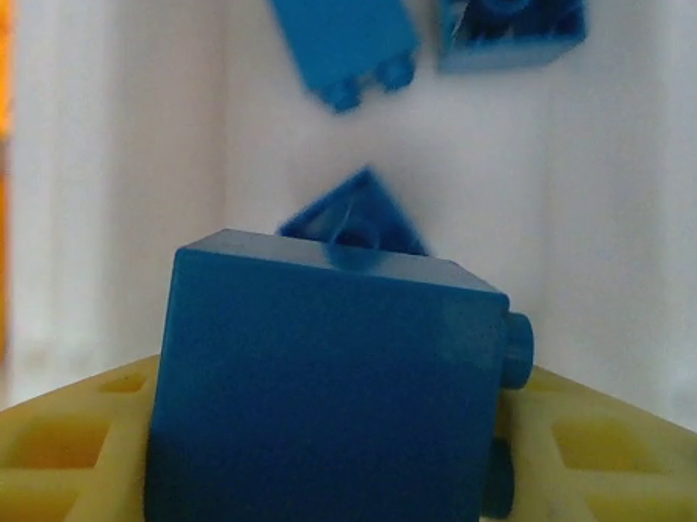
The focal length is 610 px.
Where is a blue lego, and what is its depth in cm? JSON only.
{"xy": [326, 406], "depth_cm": 7.0}
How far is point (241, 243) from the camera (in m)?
0.09
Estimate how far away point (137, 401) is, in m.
0.08
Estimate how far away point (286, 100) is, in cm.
18.5
